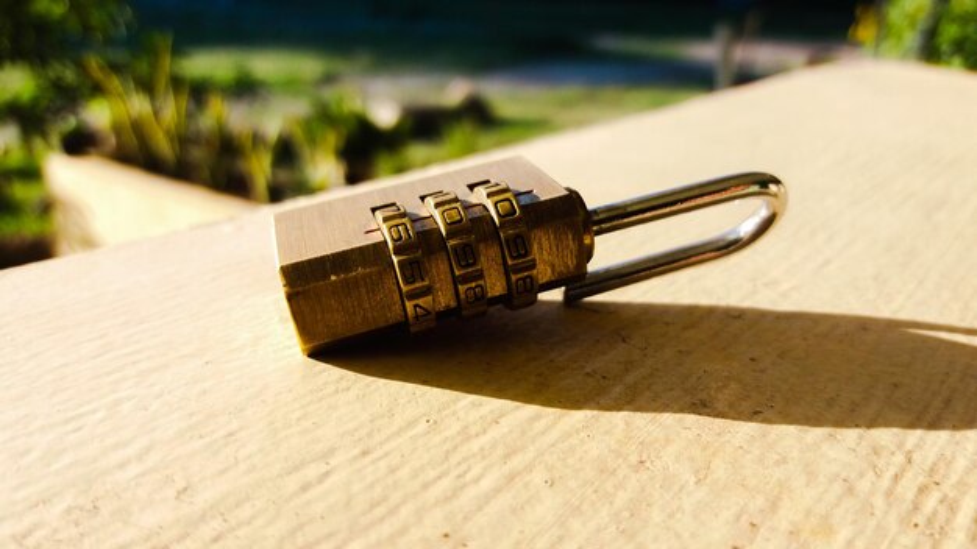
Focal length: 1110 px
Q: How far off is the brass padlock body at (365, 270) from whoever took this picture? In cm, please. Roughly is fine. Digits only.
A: 12
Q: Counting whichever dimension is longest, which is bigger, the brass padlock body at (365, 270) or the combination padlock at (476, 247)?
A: combination padlock
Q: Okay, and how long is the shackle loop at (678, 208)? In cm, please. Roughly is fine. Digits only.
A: 3
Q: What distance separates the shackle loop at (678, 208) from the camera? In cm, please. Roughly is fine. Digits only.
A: 12
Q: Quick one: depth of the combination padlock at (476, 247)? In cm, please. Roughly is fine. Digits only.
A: 12
